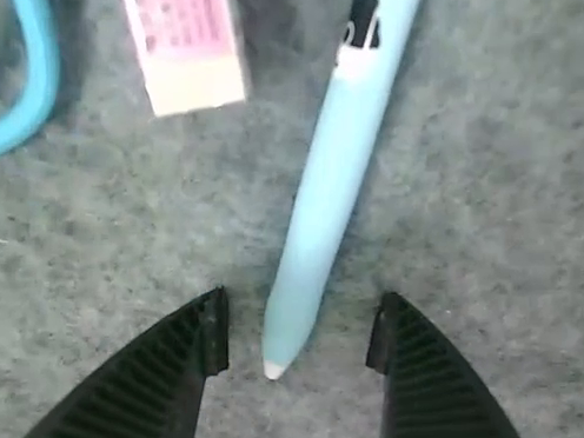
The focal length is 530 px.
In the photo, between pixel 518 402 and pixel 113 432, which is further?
pixel 518 402

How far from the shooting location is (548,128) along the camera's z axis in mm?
108

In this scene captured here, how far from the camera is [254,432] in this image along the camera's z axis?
135 millimetres

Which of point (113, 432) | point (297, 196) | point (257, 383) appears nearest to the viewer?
point (113, 432)

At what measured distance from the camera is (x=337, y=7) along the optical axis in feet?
0.317

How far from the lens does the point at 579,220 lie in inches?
4.59

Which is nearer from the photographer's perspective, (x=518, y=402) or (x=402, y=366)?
(x=402, y=366)

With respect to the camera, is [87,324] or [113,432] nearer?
[113,432]

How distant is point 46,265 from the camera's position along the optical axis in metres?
0.115

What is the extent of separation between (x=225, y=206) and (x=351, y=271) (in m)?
0.032

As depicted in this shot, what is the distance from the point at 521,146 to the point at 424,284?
3.6 centimetres

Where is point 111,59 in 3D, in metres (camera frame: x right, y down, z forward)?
(-0.033, -0.030, 0.098)

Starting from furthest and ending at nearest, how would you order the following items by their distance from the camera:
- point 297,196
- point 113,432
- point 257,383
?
point 257,383, point 297,196, point 113,432

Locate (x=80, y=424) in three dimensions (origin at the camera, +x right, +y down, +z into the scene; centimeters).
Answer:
(-3.4, 3.4, 8.5)

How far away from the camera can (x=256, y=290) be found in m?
0.119

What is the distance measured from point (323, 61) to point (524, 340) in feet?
0.266

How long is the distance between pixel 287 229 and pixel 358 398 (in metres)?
0.050

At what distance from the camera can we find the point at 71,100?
10.1 cm

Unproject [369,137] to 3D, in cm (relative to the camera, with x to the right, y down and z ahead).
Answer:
(1.4, -1.5, 9.9)

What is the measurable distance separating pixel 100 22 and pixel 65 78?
0.013m

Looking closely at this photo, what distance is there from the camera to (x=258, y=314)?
12.2 centimetres

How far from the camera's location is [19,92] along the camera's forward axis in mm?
100
